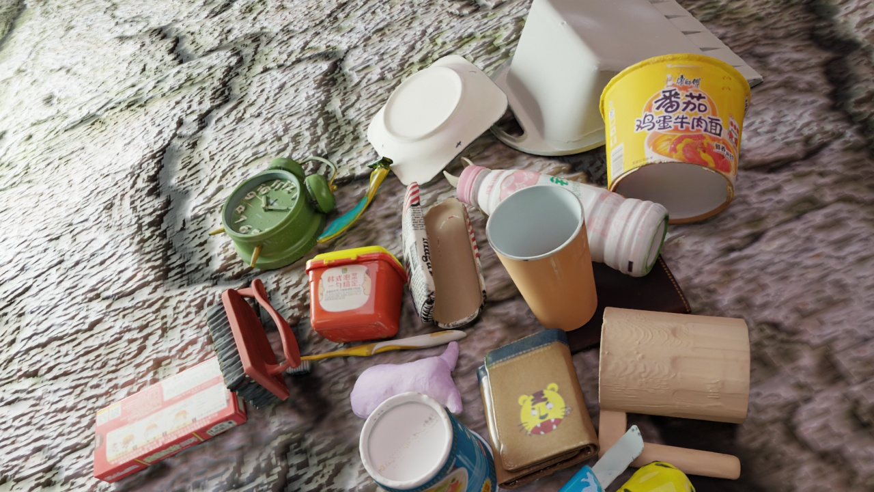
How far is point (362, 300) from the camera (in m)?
0.583
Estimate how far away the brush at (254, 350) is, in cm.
63.6
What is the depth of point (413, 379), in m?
0.553
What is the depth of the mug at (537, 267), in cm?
53.3
